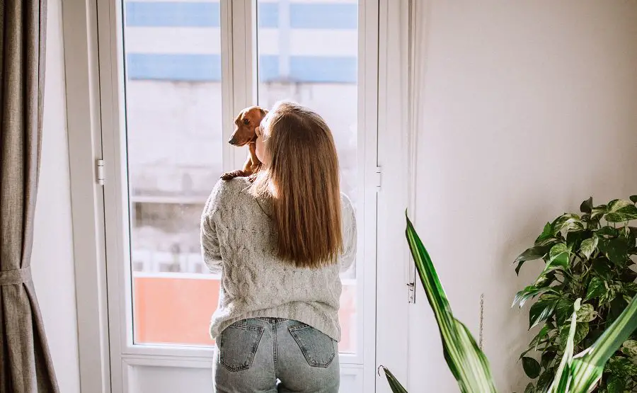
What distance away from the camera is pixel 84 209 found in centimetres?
187

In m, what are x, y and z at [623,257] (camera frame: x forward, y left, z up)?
(1.27, -0.72, -0.14)

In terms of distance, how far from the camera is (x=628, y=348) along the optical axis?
1.28 metres

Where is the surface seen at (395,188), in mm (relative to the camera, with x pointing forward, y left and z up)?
(1756, -249, 25)

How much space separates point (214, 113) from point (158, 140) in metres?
0.22

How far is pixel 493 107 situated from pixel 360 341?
0.88m

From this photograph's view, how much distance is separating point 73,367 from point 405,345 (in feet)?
3.82

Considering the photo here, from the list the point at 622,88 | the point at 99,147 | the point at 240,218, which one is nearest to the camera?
the point at 240,218

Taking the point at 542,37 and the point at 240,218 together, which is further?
the point at 542,37

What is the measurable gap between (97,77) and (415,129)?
3.53 ft

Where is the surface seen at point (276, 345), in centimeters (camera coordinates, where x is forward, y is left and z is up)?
(131, 10, -36)

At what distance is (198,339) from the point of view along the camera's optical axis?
193cm

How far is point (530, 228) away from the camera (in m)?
1.65

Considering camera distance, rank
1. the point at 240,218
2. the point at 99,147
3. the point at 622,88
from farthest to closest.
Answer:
1. the point at 99,147
2. the point at 622,88
3. the point at 240,218

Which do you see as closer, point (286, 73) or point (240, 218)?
point (240, 218)

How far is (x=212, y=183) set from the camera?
1853 mm

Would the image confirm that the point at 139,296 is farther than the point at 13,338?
Yes

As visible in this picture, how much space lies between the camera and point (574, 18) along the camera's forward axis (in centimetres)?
157

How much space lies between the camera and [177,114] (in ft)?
6.05

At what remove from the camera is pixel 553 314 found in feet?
4.92

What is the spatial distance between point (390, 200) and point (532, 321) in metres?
0.58

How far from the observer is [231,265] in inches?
53.1

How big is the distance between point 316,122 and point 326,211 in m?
0.21
